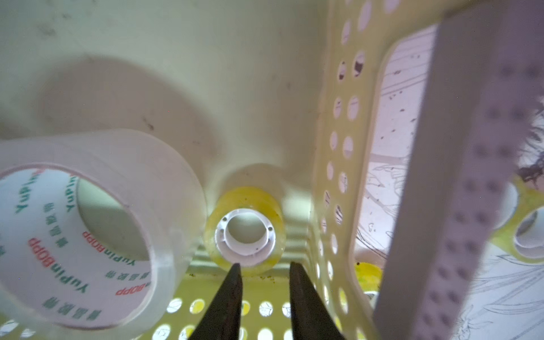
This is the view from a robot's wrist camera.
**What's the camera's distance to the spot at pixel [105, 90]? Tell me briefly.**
Its depth is about 4.3 inches.

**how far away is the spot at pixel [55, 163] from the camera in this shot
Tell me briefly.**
Close to 3.0 inches.

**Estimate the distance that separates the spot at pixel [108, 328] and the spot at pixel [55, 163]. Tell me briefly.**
Roughly 3.1 inches in a straight line.

